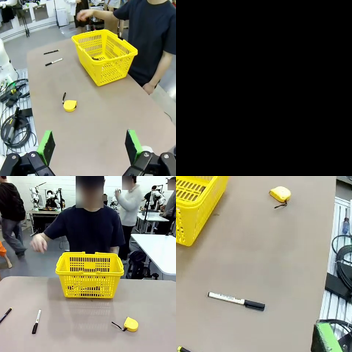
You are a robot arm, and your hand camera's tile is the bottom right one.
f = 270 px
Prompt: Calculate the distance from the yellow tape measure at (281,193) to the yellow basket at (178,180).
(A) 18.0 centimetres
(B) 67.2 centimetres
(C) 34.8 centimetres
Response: (C) 34.8 centimetres

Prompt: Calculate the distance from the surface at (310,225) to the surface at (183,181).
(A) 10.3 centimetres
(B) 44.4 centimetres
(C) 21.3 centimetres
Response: (B) 44.4 centimetres

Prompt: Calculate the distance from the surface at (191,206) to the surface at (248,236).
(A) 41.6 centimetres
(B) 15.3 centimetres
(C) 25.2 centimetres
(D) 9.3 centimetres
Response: (C) 25.2 centimetres

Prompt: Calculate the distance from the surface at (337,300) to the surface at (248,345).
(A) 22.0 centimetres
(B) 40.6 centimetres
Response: (B) 40.6 centimetres

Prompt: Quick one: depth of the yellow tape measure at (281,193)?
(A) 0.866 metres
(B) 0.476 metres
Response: (A) 0.866 metres

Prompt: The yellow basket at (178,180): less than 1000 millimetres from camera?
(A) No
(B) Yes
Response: (B) Yes

